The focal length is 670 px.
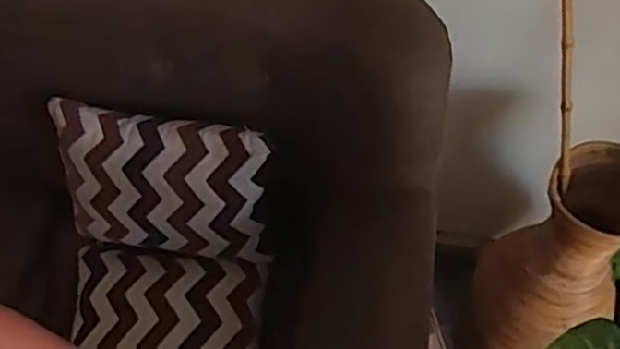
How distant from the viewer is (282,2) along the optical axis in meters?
0.905

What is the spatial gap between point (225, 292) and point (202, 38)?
41.0 centimetres

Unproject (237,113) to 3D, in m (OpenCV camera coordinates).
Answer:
(-0.108, -0.091, 0.998)

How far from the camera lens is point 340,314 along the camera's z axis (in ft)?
3.118

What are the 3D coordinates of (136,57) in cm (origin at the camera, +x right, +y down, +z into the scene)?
(-26.6, -17.9, 101.6)

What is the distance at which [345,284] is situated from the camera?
954 mm

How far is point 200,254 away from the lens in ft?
3.660

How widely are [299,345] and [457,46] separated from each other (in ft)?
1.670

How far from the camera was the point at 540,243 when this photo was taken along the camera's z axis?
3.500ft

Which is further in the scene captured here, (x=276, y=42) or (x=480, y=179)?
(x=480, y=179)

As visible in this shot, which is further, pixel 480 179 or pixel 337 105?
pixel 480 179

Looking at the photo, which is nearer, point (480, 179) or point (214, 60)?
point (214, 60)

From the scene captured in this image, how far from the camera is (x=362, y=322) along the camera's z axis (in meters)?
0.940

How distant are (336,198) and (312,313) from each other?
16.8 centimetres

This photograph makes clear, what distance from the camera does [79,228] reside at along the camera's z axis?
1.156 meters

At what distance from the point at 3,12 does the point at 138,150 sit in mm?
317

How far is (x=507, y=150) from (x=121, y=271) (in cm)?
70.5

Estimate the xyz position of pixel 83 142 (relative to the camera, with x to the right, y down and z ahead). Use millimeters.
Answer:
(-347, -49, 1018)

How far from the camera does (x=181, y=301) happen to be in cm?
108.1

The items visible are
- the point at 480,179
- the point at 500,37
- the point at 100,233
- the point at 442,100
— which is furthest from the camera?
the point at 480,179

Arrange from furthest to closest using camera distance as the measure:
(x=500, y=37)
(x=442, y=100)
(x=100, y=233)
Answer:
(x=100, y=233)
(x=500, y=37)
(x=442, y=100)

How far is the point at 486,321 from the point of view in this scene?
1172 mm

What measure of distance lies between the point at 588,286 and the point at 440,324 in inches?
18.22
